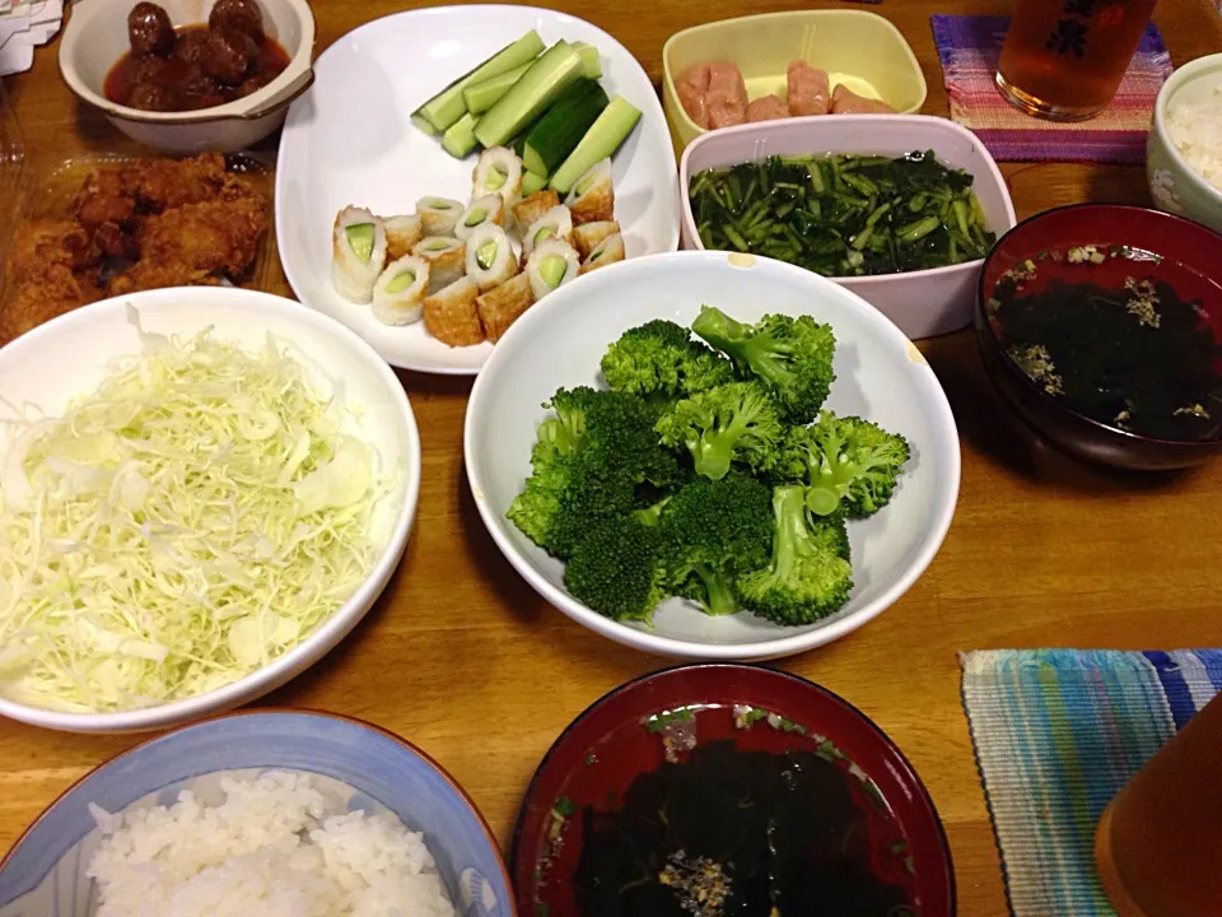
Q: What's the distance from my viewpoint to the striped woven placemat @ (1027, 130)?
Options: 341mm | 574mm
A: 574mm
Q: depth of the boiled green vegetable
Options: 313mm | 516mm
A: 516mm
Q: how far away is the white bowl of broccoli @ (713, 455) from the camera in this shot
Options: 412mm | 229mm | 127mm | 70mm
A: 412mm
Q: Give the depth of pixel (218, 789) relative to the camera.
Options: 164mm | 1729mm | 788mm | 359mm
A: 359mm
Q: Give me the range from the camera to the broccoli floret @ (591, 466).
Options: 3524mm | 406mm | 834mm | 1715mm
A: 406mm
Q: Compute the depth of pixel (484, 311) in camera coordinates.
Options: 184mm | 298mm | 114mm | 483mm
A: 483mm
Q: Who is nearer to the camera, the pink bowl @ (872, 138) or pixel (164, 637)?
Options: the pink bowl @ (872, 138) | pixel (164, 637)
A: pixel (164, 637)
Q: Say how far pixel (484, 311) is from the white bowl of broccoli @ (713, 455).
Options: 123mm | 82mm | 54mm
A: 123mm
